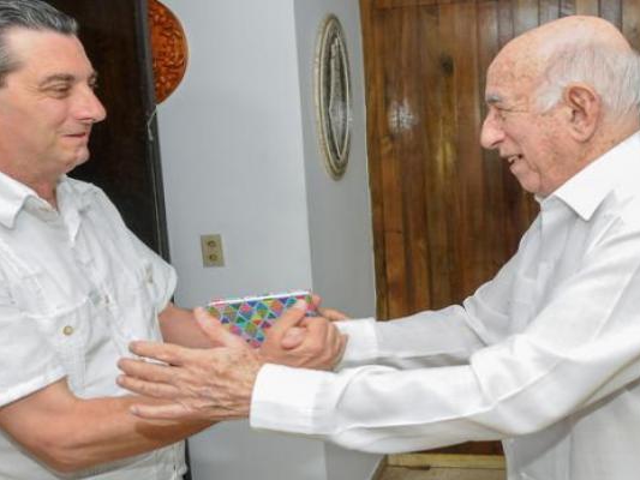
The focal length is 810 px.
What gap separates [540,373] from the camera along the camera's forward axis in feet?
3.57

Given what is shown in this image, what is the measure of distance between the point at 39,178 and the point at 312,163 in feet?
4.39

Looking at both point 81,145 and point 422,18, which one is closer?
point 81,145

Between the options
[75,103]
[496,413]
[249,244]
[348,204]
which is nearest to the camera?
[496,413]

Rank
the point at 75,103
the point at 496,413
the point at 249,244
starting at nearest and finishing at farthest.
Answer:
1. the point at 496,413
2. the point at 75,103
3. the point at 249,244

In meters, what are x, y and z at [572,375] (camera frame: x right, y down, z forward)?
(0.34, 0.18, 1.08)

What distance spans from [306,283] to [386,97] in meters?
1.14

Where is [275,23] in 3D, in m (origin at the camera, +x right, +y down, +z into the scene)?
(-0.14, -0.67, 2.52)

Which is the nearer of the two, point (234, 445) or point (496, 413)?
point (496, 413)

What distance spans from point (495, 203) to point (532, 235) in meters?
1.90

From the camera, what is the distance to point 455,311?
177 cm

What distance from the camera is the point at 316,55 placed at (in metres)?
2.70

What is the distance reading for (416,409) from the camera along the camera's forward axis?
44.7 inches

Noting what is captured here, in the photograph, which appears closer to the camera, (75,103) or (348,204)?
(75,103)

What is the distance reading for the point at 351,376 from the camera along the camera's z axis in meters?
1.17

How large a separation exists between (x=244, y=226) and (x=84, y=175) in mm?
533

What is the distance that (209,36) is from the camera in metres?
2.57

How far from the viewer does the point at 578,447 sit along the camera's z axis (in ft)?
4.15

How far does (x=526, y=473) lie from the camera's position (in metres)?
1.43

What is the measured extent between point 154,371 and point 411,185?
2388 millimetres

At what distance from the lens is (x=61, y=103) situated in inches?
55.7

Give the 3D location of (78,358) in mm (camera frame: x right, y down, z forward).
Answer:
(-415, 203, 1401)

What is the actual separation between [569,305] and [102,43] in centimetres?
164
